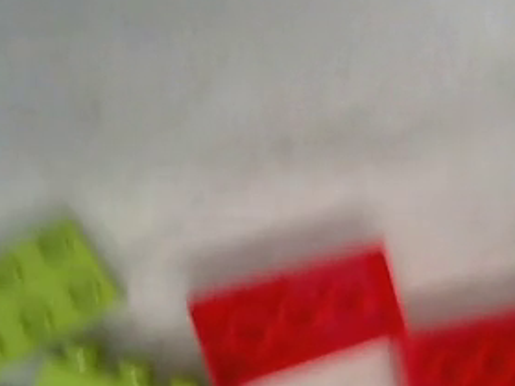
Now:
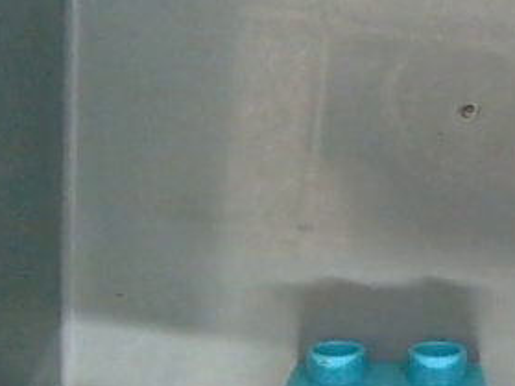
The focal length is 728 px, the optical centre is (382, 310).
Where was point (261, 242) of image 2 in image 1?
out of view
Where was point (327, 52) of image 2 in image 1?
out of view
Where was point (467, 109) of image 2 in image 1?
out of view
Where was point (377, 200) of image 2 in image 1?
out of view
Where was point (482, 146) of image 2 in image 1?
out of view
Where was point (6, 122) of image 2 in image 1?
out of view
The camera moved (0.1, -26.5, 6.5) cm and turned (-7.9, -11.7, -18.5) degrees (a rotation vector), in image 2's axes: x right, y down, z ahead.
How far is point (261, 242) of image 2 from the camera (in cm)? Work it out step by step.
Same point in image 1: out of view, so can't triangulate
Depth by eye ≈ 12.1 cm
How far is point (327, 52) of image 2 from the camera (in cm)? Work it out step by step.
Same point in image 1: out of view, so can't triangulate
Depth by eye ≈ 11.3 cm
